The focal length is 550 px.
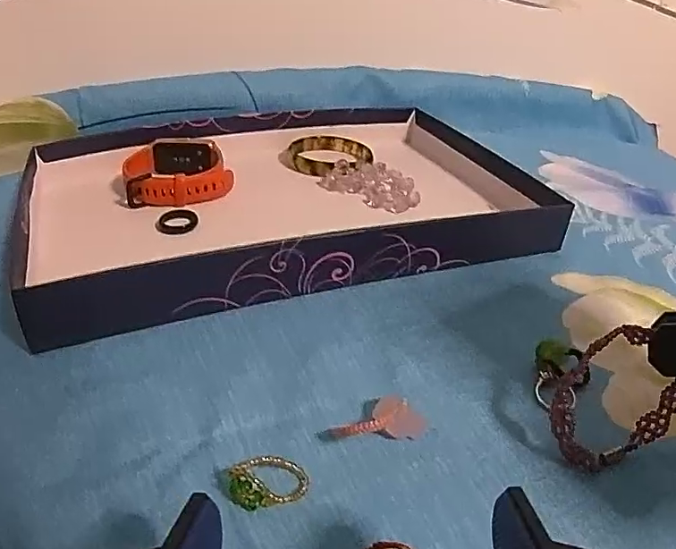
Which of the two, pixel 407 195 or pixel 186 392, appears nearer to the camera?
pixel 186 392

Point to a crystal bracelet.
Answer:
[370, 187]

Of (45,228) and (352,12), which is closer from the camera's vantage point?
(45,228)

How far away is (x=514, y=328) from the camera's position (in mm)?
247

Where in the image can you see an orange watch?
(178, 173)

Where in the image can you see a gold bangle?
[330,153]

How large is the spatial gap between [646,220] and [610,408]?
0.798ft

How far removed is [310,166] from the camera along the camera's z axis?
1.206 feet

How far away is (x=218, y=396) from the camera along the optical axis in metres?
0.196

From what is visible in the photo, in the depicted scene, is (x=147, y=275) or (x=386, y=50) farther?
(x=386, y=50)

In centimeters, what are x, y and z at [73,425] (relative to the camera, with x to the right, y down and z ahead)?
(-9.5, 5.1, 17.5)

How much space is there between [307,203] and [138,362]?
0.161 meters

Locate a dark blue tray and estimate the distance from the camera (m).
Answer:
[281,294], 0.246 m

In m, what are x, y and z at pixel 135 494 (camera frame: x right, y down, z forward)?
(-0.065, 0.067, 0.154)

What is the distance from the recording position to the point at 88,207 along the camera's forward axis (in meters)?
0.311

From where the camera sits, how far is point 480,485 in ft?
0.558

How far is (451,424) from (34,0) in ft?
1.399

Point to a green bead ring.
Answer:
(267,482)

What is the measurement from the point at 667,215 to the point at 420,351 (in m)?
0.313

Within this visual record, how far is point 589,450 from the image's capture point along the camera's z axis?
0.607 ft

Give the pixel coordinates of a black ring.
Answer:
[180, 223]

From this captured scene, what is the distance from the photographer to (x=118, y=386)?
0.194 metres

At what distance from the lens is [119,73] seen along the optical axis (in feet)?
1.358
